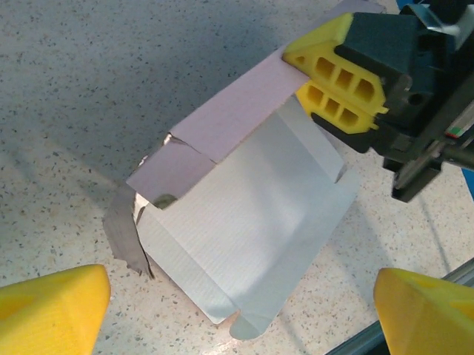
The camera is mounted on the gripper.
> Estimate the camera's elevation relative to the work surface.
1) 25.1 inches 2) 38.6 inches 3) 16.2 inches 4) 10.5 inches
4
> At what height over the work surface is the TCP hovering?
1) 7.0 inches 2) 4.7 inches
1
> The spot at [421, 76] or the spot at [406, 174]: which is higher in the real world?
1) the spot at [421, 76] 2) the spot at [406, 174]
1
